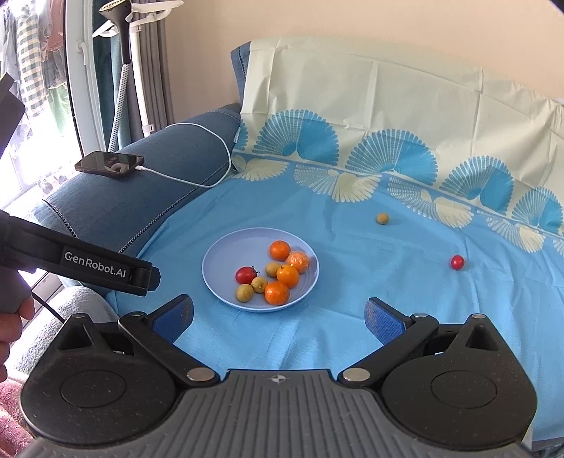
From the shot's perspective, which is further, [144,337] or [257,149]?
[257,149]

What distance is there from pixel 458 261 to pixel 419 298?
0.474ft

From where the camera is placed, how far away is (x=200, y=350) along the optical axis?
1.110 ft

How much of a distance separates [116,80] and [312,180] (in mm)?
821

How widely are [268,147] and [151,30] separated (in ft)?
2.51

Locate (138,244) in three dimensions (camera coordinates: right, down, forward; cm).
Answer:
(-28.4, 1.7, 47.7)

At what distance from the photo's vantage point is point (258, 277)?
1.369 feet

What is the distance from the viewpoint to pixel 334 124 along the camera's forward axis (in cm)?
71.0

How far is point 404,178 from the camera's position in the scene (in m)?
0.67

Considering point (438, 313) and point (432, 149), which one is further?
point (432, 149)

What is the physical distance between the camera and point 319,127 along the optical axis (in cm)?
72.6

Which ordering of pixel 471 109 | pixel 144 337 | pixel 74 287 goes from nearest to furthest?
pixel 144 337 → pixel 74 287 → pixel 471 109

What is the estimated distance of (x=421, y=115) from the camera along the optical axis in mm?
613

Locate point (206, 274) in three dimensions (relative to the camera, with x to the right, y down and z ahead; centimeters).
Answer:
(-12.1, 6.5, 42.5)

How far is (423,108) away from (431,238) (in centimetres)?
37.5

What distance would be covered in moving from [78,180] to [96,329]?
48.8cm

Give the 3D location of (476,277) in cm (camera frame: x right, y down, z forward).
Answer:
(41.1, 8.6, 43.6)

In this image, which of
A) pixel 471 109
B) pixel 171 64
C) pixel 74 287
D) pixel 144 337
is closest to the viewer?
pixel 144 337

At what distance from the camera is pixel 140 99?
78.5 cm

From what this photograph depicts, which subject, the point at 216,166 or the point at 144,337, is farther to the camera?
the point at 216,166

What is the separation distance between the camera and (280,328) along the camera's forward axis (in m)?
0.37

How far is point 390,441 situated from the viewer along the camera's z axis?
0.04 meters

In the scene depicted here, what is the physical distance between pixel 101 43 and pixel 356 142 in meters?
1.05
